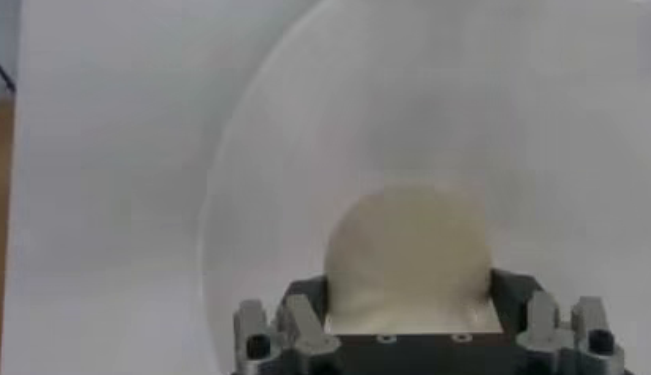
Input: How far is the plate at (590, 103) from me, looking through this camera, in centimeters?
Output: about 26.8 centimeters
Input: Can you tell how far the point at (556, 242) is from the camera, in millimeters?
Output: about 277 millimeters
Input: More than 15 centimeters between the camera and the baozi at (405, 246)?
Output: yes
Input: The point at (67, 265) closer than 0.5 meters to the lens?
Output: yes
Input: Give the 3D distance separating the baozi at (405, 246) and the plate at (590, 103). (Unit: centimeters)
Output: about 13.6 centimeters
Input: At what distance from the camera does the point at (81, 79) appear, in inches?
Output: about 10.4 inches
